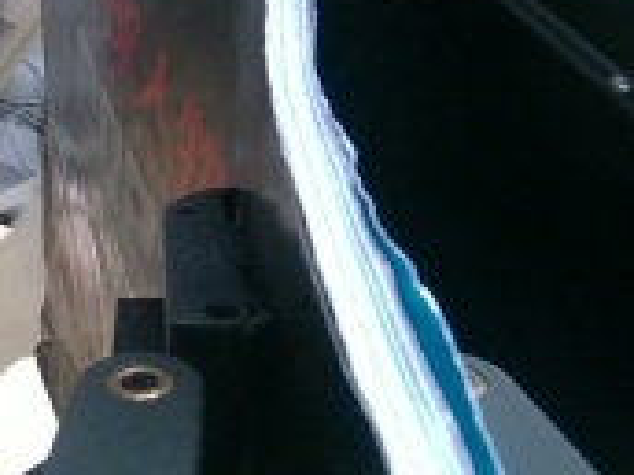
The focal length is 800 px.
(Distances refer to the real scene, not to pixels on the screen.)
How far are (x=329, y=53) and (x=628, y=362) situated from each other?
0.815m

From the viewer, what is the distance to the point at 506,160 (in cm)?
147.2

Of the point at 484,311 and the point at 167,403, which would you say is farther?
the point at 484,311

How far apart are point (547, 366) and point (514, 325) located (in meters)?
0.082

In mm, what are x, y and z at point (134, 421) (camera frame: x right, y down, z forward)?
(-15, 15, 65)

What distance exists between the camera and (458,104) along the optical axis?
153.9 centimetres

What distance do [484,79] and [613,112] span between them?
0.237 m

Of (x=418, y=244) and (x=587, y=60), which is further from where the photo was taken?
(x=418, y=244)

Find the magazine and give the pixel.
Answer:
[193,46]

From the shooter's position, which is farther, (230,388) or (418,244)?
(418,244)

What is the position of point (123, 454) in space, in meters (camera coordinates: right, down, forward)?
(-0.015, 0.017, 0.061)

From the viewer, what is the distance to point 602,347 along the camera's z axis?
4.427 feet

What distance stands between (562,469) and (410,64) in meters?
1.593

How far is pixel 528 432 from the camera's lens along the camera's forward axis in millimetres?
70

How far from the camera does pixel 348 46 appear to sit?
1.697 metres

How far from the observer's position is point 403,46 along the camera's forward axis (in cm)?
162.7

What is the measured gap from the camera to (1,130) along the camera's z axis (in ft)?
6.554

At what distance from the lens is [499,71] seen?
4.934ft
